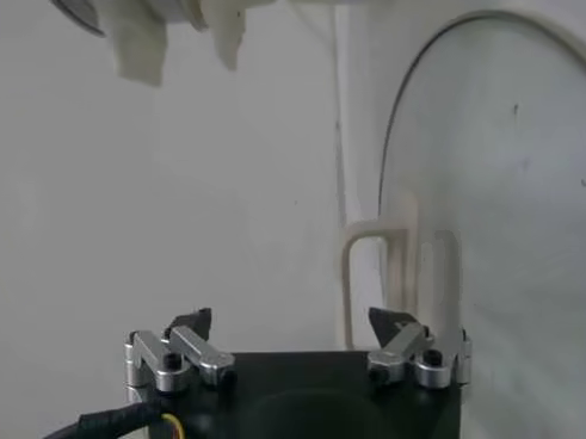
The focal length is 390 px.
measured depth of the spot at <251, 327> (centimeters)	62
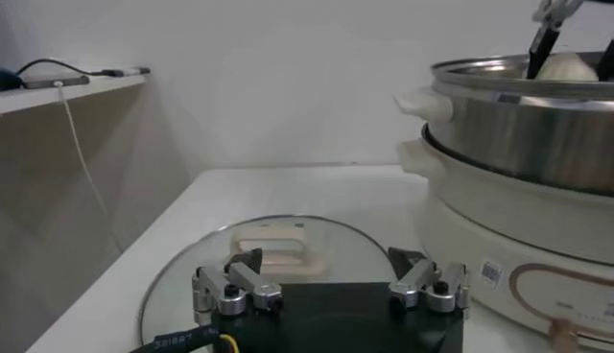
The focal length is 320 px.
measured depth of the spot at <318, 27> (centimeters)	58
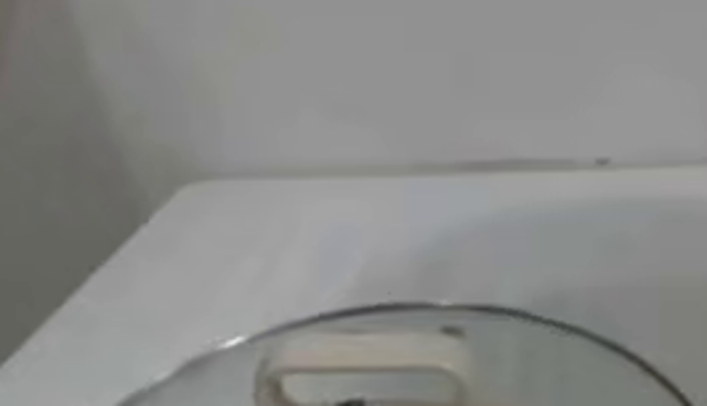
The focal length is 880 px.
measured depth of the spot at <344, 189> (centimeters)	67
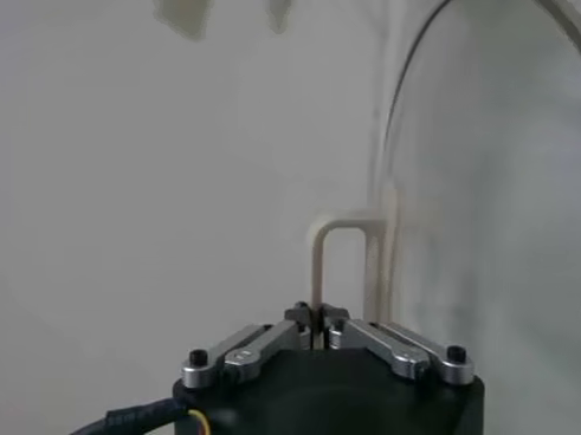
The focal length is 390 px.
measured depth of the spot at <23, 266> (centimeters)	62
